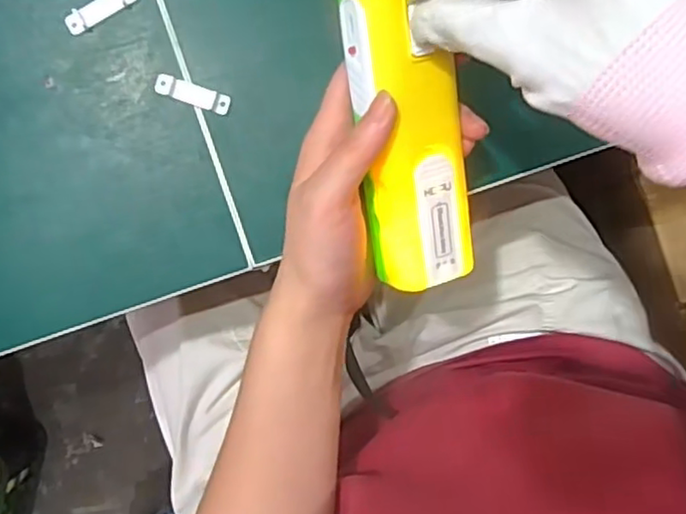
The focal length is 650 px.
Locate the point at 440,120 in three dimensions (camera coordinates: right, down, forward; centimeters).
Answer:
(4.1, -5.7, 27.3)

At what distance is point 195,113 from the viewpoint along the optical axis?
0.324m

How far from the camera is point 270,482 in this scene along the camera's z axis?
300 mm

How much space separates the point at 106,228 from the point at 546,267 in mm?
296

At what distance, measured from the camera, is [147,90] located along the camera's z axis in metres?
0.322

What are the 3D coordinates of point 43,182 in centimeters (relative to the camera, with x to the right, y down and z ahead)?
(-15.0, -3.7, 32.4)

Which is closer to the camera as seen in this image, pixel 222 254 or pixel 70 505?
pixel 222 254

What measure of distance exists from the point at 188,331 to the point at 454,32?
10.85 inches

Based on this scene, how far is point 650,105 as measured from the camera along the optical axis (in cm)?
20.0

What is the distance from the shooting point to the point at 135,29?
323 mm

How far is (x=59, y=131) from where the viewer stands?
1.055 feet

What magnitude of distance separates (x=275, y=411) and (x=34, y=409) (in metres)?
0.890

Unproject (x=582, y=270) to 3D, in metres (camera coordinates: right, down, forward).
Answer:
(0.170, 0.010, 0.462)

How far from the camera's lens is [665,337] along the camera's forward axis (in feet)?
1.848

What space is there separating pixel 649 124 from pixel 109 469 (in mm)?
1059

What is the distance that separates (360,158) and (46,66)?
17.4 cm

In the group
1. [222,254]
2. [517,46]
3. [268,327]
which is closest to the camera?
[517,46]

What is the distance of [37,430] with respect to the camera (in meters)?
1.028

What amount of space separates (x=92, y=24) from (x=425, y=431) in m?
0.268

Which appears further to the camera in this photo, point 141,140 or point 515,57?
point 141,140

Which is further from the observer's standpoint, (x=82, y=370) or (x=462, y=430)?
(x=82, y=370)

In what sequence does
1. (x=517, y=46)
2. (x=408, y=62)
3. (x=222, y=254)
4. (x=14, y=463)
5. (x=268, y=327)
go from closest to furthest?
(x=517, y=46), (x=408, y=62), (x=268, y=327), (x=222, y=254), (x=14, y=463)

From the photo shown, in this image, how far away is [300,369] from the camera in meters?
0.299
